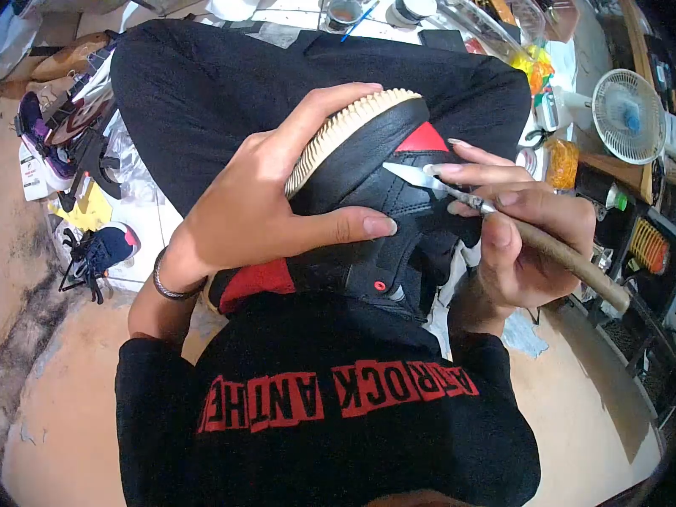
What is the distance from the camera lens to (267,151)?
0.438ft

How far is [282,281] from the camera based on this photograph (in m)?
0.20

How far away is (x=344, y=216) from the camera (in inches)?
5.64

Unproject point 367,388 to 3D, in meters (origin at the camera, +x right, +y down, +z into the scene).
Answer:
(0.025, 0.111, 0.191)

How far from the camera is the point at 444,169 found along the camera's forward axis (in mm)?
132

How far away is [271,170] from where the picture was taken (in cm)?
13.7

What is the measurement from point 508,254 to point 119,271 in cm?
75.0

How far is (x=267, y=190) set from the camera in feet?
0.46

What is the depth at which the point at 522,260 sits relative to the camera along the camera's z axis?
0.12 m

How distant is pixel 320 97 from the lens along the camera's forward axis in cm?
12.9

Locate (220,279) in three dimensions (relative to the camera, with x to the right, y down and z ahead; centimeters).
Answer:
(-10.4, 2.4, 21.4)

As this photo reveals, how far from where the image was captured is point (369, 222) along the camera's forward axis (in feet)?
0.47

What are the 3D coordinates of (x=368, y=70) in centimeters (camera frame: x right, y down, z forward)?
(4.2, -22.7, 26.3)
